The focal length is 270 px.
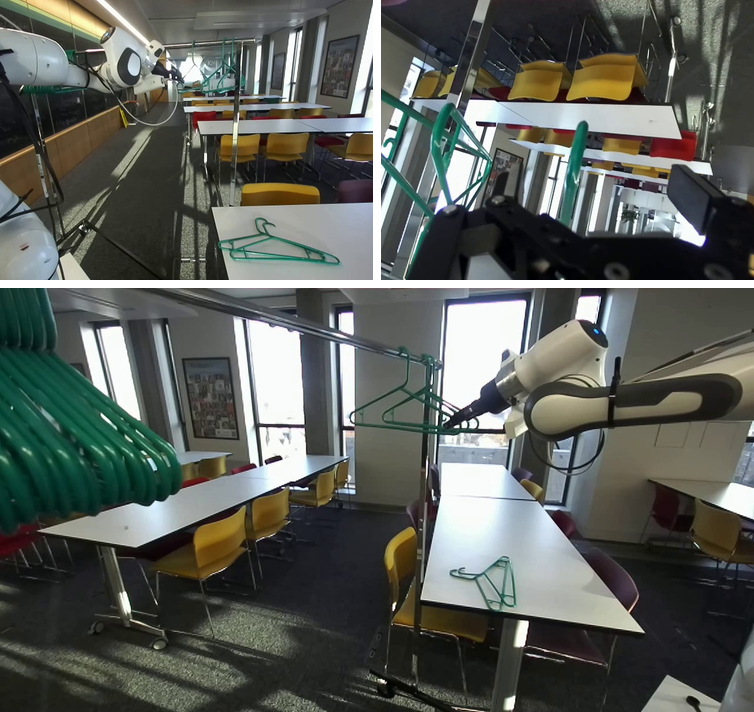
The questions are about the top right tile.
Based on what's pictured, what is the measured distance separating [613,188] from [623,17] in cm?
547.5

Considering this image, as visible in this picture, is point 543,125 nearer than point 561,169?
Yes

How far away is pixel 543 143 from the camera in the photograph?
4.22 meters

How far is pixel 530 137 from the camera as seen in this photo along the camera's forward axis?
4141 millimetres

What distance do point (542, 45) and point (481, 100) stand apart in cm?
85.1

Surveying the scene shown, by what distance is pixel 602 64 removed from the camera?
1.97 metres

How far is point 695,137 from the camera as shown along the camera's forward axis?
3.01 meters

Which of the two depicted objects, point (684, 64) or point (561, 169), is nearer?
point (684, 64)

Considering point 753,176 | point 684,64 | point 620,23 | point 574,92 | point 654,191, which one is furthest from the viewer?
point 654,191

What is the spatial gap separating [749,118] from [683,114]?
71.6 cm

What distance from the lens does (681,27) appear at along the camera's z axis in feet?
6.92

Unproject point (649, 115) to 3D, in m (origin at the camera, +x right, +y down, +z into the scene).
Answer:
(0.589, -0.180, 2.002)

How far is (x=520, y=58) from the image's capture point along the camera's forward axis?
306.0 centimetres

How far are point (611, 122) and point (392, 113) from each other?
10.212 ft

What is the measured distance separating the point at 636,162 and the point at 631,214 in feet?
11.49

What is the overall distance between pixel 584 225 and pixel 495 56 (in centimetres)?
488.1

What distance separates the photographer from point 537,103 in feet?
7.51

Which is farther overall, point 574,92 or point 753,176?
point 753,176

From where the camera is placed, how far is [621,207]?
6986 millimetres

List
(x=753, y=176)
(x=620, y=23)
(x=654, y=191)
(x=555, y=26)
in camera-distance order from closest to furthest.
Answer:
(x=620, y=23) → (x=555, y=26) → (x=753, y=176) → (x=654, y=191)

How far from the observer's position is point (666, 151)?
3107 mm

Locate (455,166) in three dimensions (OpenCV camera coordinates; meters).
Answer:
(-2.030, 0.477, 4.664)

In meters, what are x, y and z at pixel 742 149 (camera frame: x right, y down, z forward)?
(2.834, 0.161, 4.646)
